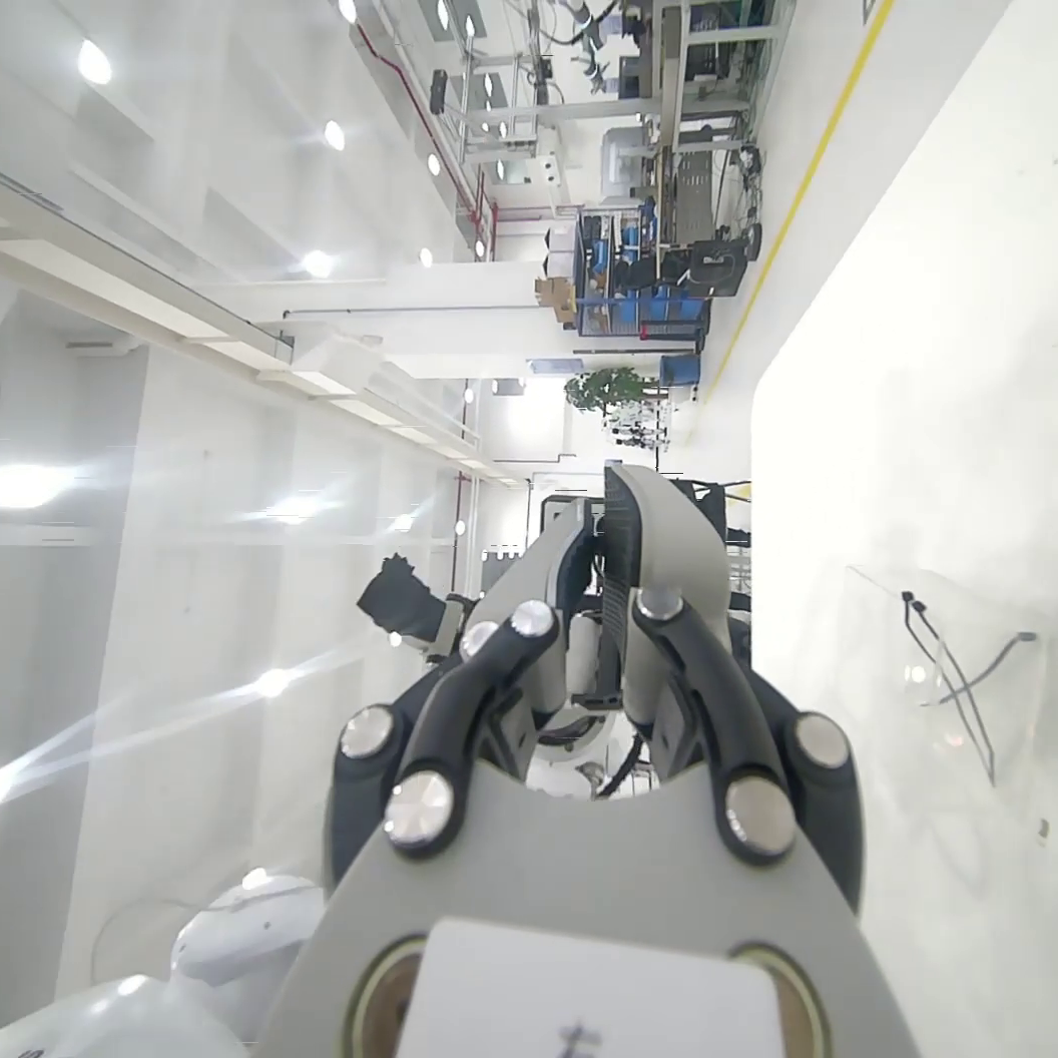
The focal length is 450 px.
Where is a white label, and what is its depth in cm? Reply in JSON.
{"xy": [495, 990], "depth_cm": 4.5}
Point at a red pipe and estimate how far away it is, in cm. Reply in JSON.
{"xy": [383, 60], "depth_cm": 488.3}
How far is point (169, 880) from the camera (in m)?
4.023
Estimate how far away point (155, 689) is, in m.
4.064
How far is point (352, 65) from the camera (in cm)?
481.1
